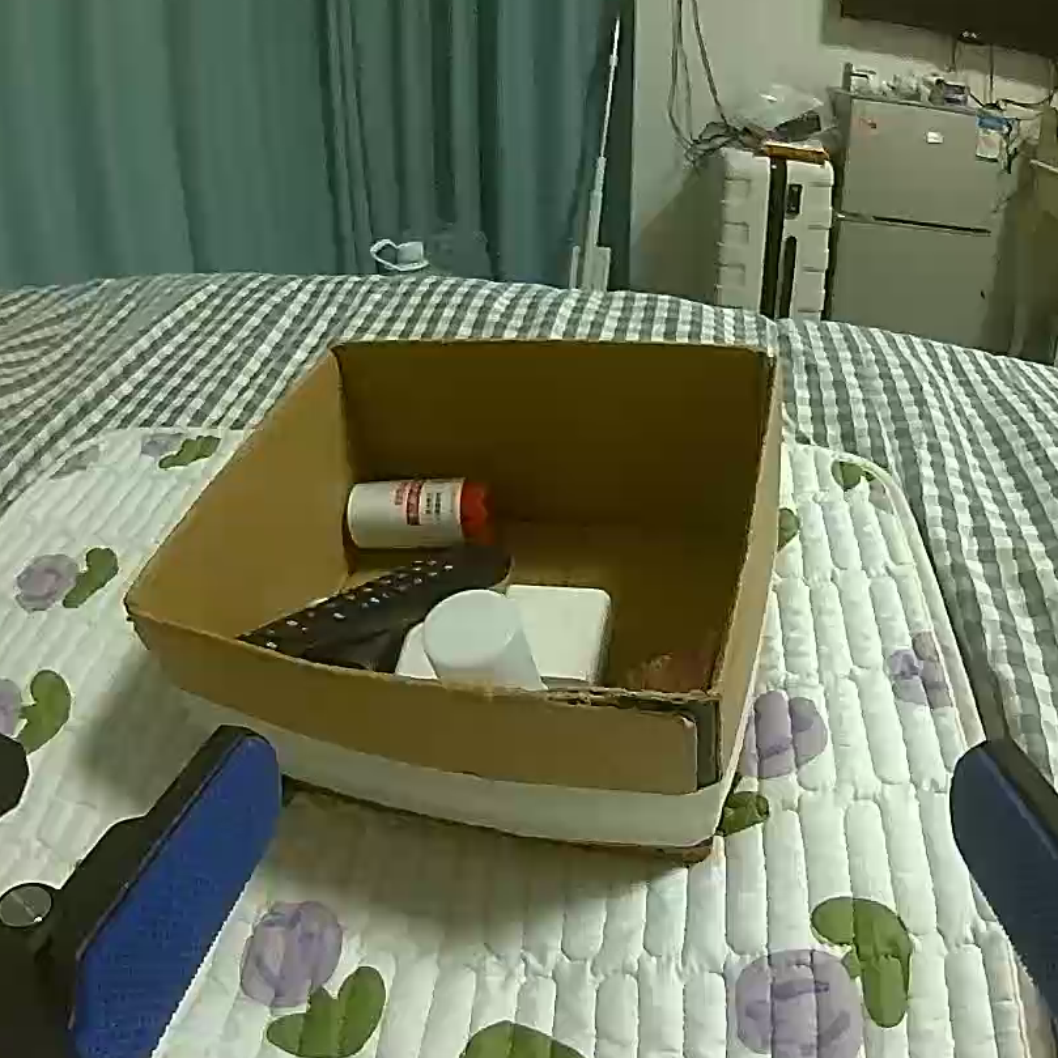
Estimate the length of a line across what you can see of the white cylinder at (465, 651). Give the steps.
Actual size ≈ 3.2 cm
Endpoints: (431, 664), (525, 631)
Size in the image = √((525 - 431)² + (664 - 631)²) = 100 px
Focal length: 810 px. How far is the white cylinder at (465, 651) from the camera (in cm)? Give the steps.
Distance = focal length · actual size / size in the image = 810 · 3.2 / 100 = 25.9 cm
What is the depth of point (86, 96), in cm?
113.3
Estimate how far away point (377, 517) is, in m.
0.41
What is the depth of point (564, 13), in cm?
203.0
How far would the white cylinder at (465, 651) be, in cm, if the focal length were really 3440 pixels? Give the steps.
Distance = focal length · actual size / size in the image = 3440 · 3.2 / 100 = 110.1 cm
